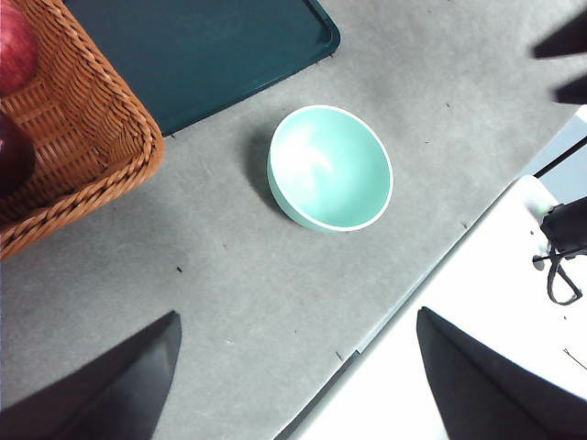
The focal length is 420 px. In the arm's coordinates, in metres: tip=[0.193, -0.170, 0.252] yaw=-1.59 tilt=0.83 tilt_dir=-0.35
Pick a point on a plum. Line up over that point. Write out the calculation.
Plum: pixel (14, 151)
Spot straight below the gripper: (203, 372)
Offset right in the picture ≈ -0.140 m
Offset up in the picture ≈ 0.125 m
Picture right, in the arm's axes = (cos(yaw), sin(yaw)) = (cos(-1.59), sin(-1.59)) = (-0.019, -1.000)
Picture up, in the arm's axes = (-sin(yaw), cos(yaw)) = (1.000, -0.019)
Move = offset right × picture right + offset up × picture up = -0.140 × (-0.019, -1.000) + 0.125 × (1.000, -0.019) = (0.128, 0.138) m
New position = tip + move = (0.193, -0.170) + (0.128, 0.138) = (0.321, -0.032) m
Distance to move = √(0.128² + 0.138²) = 0.188 m
Lined up to begin with (within 0.02 m)? 0.188 ≥ 0.02, so no
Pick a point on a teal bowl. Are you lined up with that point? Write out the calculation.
Teal bowl: pixel (330, 169)
Spot straight below the gripper: (203, 372)
Offset right in the picture ≈ 0.110 m
Offset up in the picture ≈ 0.198 m
Picture right, in the arm's axes = (cos(yaw), sin(yaw)) = (cos(-1.59), sin(-1.59)) = (-0.019, -1.000)
Picture up, in the arm's axes = (-sin(yaw), cos(yaw)) = (1.000, -0.019)
Move = offset right × picture right + offset up × picture up = 0.110 × (-0.019, -1.000) + 0.198 × (1.000, -0.019) = (0.196, -0.114) m
New position = tip + move = (0.193, -0.170) + (0.196, -0.114) = (0.389, -0.284) m
Distance to move = √(0.196² + (-0.114)²) = 0.227 m
Lined up (within 0.02 m)? 0.227 ≥ 0.02, so no
